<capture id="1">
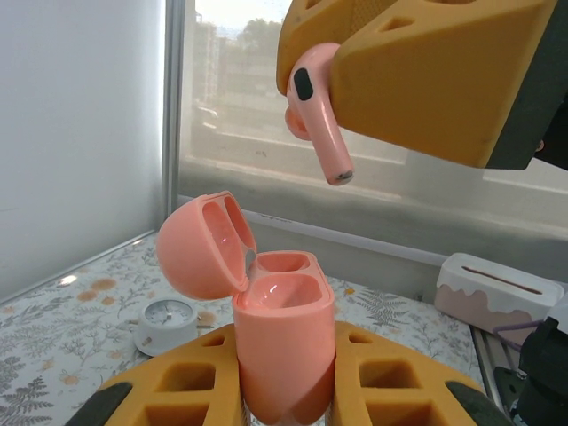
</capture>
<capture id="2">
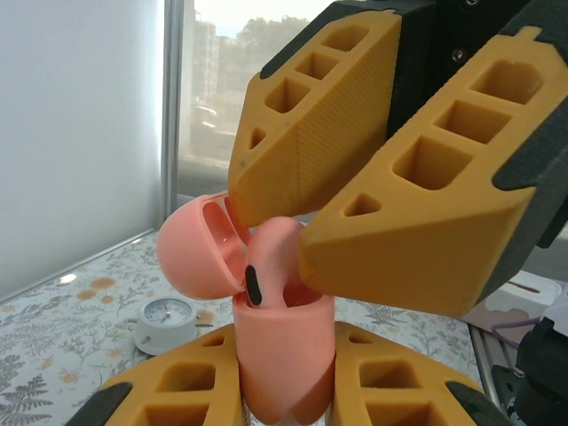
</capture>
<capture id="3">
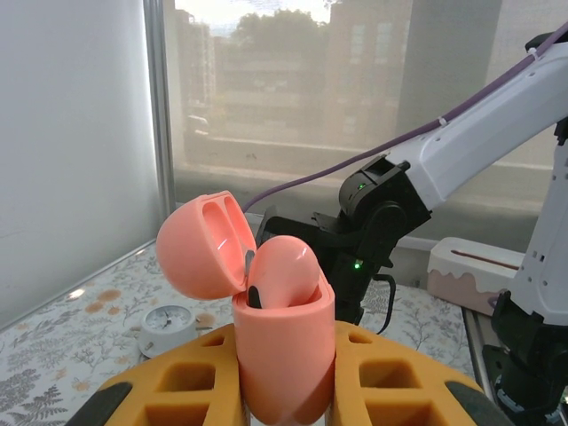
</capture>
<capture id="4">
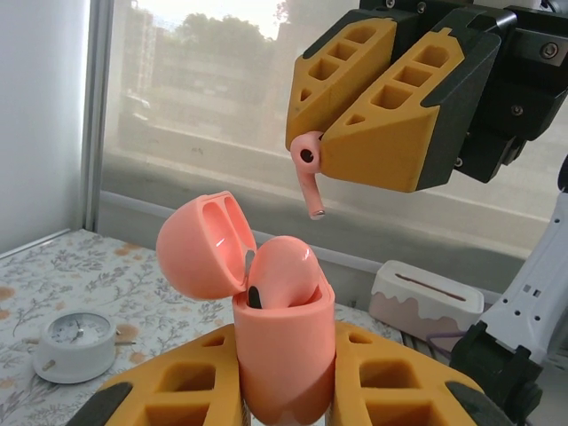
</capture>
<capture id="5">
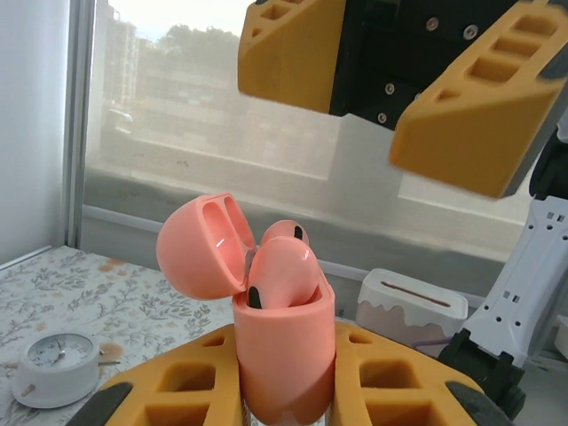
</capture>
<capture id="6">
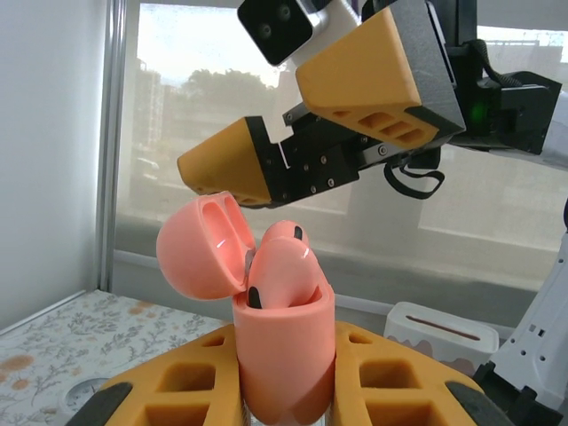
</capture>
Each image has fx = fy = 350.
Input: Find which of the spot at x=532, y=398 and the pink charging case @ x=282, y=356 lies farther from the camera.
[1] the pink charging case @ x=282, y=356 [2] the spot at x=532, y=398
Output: [2]
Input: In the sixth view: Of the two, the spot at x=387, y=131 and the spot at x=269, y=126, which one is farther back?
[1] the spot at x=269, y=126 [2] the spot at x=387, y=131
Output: [1]
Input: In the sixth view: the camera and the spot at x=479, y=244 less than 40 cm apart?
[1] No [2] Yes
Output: [1]
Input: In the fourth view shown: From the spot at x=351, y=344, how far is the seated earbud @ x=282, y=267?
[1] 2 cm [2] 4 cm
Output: [1]
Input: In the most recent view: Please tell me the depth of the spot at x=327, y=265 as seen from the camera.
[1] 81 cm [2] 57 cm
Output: [1]
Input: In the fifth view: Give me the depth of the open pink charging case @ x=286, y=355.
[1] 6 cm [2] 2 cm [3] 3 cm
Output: [1]
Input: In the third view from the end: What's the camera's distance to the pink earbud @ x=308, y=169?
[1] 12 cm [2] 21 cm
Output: [1]
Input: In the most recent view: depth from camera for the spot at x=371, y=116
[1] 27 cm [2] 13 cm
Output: [2]
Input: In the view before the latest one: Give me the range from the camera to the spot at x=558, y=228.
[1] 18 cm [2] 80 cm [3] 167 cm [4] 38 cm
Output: [4]
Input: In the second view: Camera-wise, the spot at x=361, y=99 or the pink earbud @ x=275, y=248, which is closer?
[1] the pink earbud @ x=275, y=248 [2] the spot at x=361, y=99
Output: [1]
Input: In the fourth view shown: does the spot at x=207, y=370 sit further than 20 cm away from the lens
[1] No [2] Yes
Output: [1]
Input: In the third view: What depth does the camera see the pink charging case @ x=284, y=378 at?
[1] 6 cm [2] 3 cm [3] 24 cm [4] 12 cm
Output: [1]
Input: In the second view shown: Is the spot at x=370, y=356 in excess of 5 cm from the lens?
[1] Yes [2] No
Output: [1]
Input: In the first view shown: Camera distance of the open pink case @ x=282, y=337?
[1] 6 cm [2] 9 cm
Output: [1]
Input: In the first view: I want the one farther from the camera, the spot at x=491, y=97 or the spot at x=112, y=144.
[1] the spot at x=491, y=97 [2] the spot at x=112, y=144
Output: [2]
